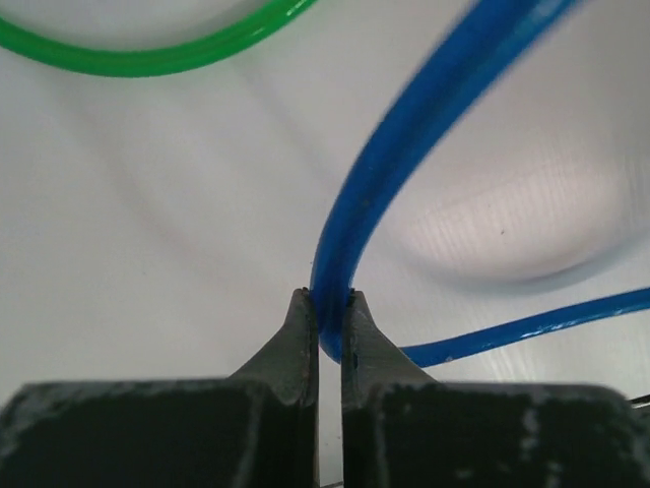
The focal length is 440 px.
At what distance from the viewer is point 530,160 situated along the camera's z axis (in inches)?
9.49

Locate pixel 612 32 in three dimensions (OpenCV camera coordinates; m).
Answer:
(0.143, -0.105, 0.211)

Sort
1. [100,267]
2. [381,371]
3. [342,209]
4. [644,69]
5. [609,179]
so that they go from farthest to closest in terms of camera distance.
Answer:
1. [100,267]
2. [609,179]
3. [644,69]
4. [342,209]
5. [381,371]

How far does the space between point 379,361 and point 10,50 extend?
0.839ft

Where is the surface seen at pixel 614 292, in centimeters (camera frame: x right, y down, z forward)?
(18.8, 3.1, 27.6)

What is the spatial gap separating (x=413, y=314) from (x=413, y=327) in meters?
0.011

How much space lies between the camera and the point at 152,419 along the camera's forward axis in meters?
0.033

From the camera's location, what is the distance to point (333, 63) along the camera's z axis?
22.5 centimetres

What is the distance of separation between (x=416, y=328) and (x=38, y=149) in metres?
0.258

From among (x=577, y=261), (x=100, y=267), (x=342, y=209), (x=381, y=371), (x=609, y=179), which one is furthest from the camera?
(x=100, y=267)

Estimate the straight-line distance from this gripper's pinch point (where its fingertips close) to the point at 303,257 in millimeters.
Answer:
129

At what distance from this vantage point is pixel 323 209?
26.2 centimetres

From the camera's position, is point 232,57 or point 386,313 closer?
point 232,57

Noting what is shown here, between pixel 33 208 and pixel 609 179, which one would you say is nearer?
pixel 609 179

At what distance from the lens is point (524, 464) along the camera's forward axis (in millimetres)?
30

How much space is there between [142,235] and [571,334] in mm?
291

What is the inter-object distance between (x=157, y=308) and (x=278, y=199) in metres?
0.119

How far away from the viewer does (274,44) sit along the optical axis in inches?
8.77

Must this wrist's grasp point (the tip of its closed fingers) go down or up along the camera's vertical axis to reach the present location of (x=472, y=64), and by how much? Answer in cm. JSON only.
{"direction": "up", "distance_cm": 5.3}

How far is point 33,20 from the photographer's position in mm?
224

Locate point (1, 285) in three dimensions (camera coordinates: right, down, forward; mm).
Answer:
(-219, 28, 299)

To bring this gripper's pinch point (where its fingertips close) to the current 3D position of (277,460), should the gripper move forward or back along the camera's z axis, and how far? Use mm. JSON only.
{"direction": "back", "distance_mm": 103}

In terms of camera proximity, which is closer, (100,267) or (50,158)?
(50,158)

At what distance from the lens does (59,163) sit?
0.258 m

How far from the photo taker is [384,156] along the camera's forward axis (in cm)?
9.6

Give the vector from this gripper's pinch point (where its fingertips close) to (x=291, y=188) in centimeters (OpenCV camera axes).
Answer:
(-2.2, -5.1, 10.8)

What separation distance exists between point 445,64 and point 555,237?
0.700ft
